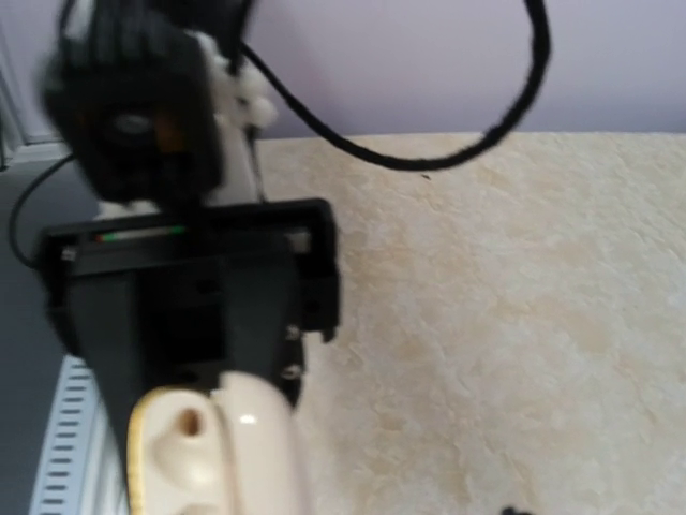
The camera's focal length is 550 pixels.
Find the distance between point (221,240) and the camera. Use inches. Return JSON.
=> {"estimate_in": 6.5}
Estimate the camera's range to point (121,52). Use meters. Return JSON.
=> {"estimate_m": 0.097}
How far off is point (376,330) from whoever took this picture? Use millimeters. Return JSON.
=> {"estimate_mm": 470}
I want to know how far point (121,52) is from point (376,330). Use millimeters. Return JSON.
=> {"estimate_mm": 395}
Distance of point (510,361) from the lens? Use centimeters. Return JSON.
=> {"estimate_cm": 44.8}
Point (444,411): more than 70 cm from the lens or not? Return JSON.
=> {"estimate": false}
